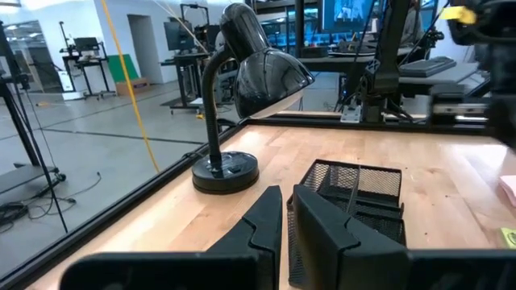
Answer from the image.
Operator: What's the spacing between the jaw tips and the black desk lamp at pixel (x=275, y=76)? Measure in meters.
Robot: 0.256 meters
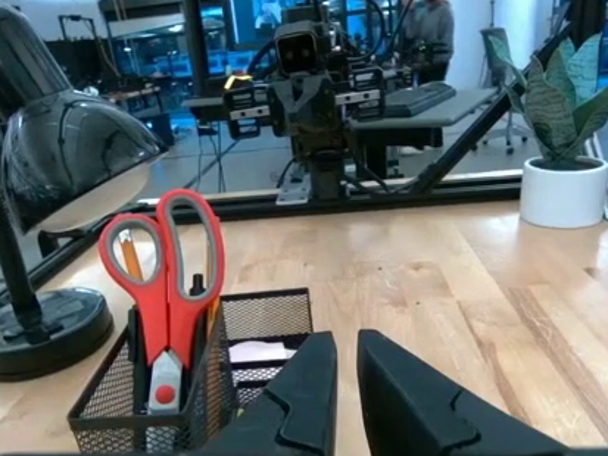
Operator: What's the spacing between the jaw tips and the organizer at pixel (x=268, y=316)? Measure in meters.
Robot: 0.312 meters
